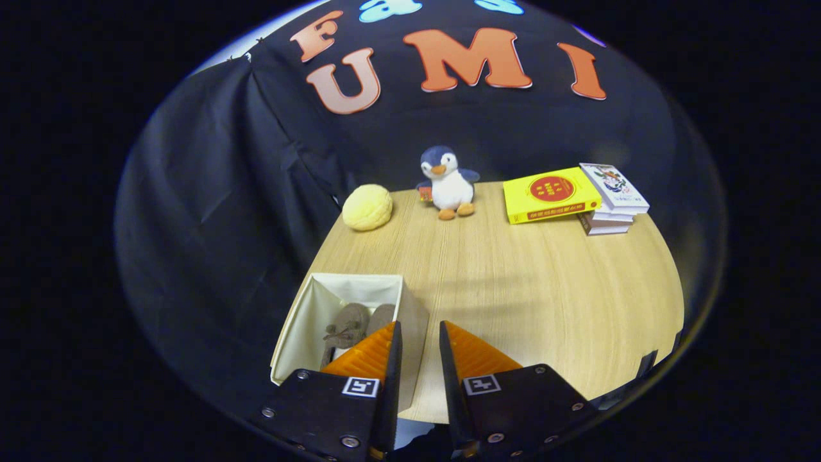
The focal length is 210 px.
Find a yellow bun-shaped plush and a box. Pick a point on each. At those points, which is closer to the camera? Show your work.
Yellow bun-shaped plush: pixel (369, 204), depth ≈ 59.0 cm
Box: pixel (331, 290), depth ≈ 38.0 cm
Depths: 38.0 < 59.0
Closer to the camera: box
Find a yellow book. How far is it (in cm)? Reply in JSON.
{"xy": [557, 193], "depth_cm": 45.8}
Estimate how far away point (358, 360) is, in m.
0.092
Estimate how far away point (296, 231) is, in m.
0.939
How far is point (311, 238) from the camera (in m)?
1.015
